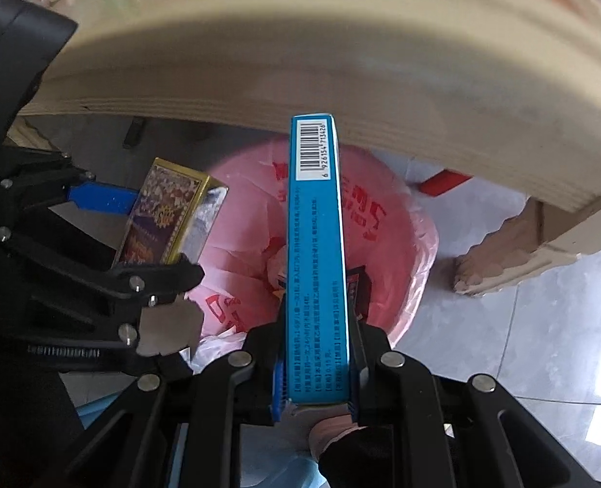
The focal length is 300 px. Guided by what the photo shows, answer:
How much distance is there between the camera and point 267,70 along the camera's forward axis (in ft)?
0.445

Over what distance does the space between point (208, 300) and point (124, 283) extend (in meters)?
0.240

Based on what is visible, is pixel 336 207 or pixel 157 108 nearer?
pixel 336 207

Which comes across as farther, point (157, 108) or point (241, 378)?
point (157, 108)

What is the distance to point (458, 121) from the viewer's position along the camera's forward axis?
5.20 inches

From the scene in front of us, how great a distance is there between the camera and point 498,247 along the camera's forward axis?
1.065 ft

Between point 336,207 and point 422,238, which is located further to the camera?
point 422,238

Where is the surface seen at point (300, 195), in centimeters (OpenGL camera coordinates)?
(0.0, 1.7, -10.5)

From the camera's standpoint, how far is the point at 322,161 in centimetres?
11.0

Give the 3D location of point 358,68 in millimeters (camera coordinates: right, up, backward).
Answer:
(26, 80, -117)

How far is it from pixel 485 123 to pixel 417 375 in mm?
129

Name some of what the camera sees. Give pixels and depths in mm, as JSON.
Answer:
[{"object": "blue medicine box", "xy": [315, 251], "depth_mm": 97}, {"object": "pale tabletop", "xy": [319, 46], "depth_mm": 112}]

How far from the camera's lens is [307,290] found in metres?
0.092

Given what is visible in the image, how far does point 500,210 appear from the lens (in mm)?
521

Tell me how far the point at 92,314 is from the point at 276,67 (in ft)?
0.451

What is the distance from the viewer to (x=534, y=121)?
101 mm

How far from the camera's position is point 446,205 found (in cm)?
54.1

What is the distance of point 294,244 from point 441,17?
0.381 feet
